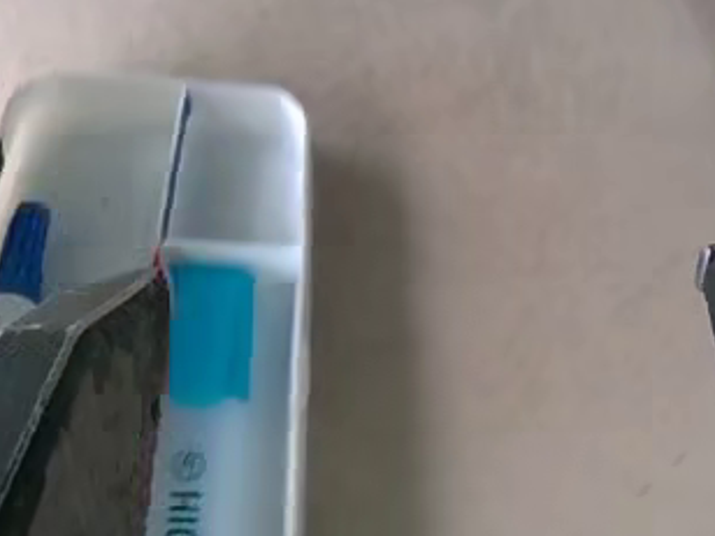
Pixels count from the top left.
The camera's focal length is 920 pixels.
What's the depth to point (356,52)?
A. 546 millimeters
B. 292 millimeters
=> B
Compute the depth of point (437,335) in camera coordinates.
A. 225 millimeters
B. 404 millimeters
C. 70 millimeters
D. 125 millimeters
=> A
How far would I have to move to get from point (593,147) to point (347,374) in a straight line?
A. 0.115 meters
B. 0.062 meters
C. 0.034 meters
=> A
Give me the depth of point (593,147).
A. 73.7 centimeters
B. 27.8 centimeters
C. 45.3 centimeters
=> B
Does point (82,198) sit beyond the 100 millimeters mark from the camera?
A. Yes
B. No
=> A
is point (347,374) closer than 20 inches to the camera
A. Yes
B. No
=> A
